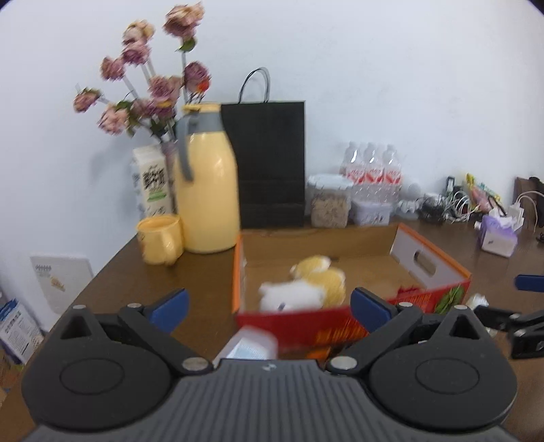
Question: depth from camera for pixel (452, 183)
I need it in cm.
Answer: The camera is 73.7 centimeters from pixel (452, 183).

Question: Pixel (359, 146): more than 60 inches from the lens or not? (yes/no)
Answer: no

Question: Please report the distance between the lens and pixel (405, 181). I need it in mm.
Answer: Close to 720 millimeters.

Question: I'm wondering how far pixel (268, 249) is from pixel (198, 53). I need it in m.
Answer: I'd say 0.610 meters.

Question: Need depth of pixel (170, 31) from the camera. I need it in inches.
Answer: That's 13.7 inches.

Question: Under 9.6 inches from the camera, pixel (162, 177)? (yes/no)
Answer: no

